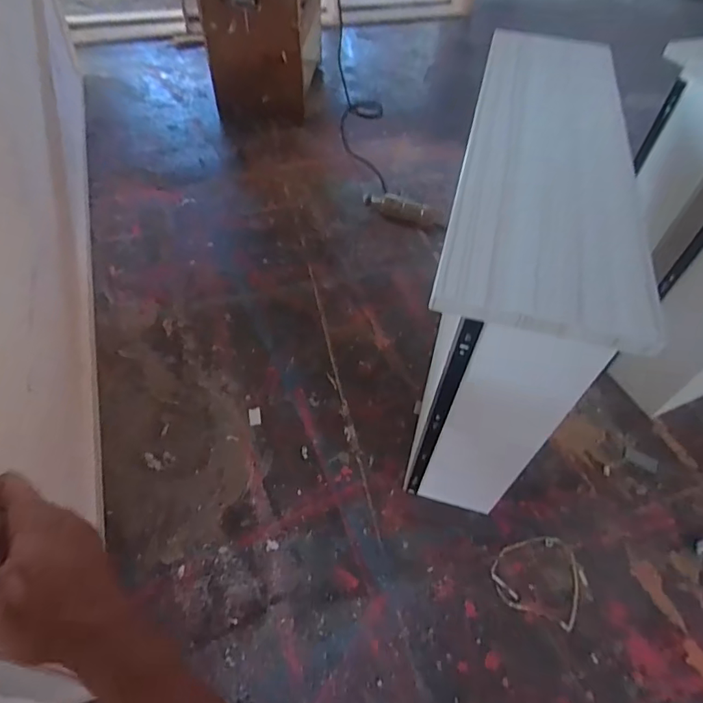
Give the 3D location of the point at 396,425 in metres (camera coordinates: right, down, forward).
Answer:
(0.084, 0.140, 0.878)

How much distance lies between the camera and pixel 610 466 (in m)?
0.84

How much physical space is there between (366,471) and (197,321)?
516 millimetres

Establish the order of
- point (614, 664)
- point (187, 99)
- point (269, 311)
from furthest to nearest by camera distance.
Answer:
point (187, 99)
point (269, 311)
point (614, 664)

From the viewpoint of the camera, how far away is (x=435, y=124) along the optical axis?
5.283ft

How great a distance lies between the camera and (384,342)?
101.7cm

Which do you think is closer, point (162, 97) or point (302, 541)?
point (302, 541)

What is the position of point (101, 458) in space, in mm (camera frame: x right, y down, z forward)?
(-443, 190, 826)

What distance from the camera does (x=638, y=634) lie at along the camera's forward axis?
2.245 feet

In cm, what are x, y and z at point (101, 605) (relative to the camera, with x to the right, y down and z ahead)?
(-17.5, 17.8, 32.6)

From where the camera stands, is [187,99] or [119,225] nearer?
[119,225]

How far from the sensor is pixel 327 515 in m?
0.77

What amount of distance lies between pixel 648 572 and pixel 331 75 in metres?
1.93

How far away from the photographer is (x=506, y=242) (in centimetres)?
44.5

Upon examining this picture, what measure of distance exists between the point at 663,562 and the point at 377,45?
2.21m

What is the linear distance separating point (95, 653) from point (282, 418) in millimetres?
574

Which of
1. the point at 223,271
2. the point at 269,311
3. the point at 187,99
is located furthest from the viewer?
the point at 187,99

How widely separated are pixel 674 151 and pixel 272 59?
1.21 m

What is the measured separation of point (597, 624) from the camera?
691 mm

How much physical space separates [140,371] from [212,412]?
18.8cm

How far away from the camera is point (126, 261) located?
1.17 meters

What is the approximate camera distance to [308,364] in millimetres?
963

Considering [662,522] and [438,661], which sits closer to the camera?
[438,661]
